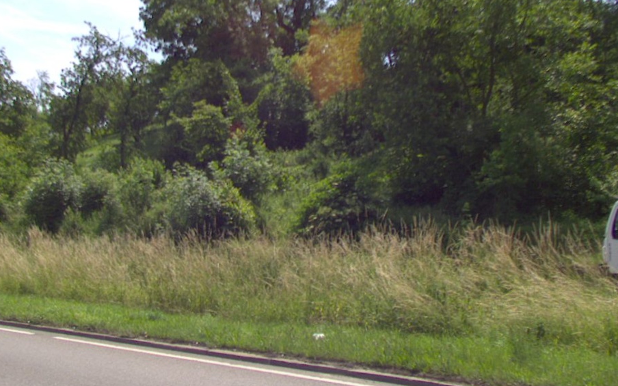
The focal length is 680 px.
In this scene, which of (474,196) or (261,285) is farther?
(474,196)

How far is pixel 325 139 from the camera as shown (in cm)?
4095

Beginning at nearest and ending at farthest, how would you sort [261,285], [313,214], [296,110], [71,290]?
1. [261,285]
2. [71,290]
3. [313,214]
4. [296,110]

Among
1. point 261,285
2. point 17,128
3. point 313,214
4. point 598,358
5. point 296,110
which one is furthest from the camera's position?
point 17,128

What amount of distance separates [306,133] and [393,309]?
125 ft

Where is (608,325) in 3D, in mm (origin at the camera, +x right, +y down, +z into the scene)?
(3329, 1466, 8192)

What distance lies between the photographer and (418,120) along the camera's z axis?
26014 mm

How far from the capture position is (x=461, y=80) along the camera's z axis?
3071 cm

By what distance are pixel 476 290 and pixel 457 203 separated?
56.7 feet

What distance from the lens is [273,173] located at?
33203 millimetres

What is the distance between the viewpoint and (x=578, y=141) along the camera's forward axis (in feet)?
94.9

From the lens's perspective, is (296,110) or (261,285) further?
(296,110)

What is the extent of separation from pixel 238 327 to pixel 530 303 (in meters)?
3.74

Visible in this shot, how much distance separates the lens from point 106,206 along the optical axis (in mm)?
29494

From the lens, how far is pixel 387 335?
9091 millimetres

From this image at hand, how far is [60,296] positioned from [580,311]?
973cm

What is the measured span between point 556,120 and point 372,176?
6.84 m

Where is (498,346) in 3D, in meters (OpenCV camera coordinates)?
(2.09, 1.68, 7.91)

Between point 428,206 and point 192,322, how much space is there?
20.2 meters

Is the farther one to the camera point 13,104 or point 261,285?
point 13,104

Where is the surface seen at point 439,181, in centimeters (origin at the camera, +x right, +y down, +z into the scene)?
(490, -40, 2722)

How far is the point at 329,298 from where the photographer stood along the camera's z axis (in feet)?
33.8

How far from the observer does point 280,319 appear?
10.4m
